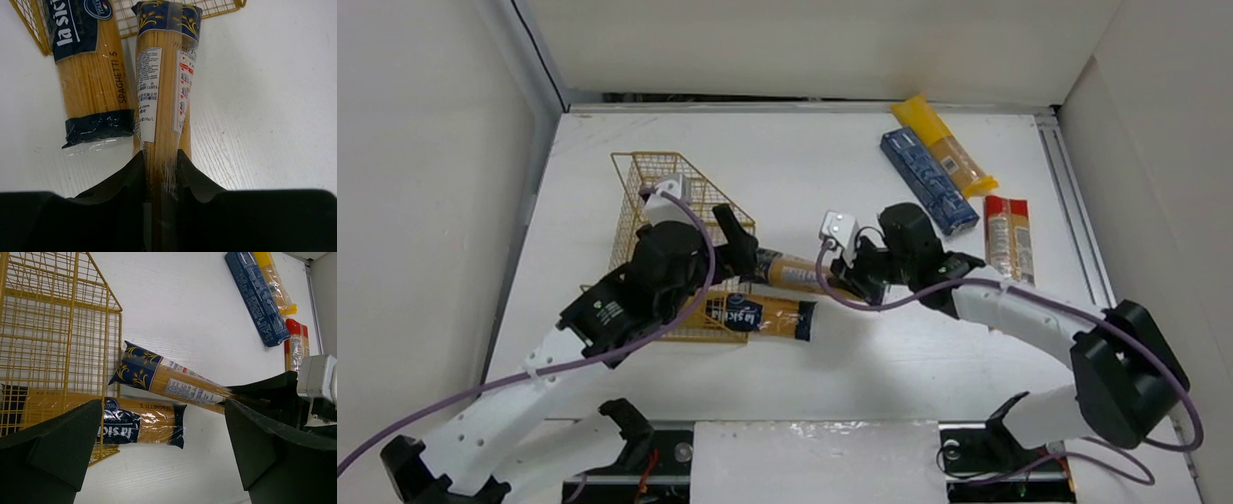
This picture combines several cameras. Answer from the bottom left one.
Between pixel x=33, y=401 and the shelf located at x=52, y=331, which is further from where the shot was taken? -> shelf located at x=52, y=331
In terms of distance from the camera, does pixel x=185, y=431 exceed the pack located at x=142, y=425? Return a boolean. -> true
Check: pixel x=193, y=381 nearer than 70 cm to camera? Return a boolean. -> true
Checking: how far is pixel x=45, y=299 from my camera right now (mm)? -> 334
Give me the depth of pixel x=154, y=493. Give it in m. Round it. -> 0.36
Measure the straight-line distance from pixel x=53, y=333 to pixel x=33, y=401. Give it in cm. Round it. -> 12
